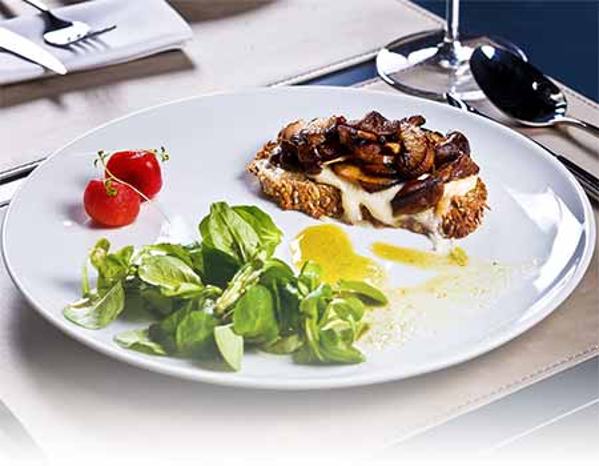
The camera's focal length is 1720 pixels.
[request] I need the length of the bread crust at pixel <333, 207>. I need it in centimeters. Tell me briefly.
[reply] Looks like 10.8 cm.
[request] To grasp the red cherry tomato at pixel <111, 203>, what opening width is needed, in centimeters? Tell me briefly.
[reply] Best guess: 2.6 cm.
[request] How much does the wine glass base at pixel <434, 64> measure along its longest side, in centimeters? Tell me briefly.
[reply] Approximately 8.1 cm.
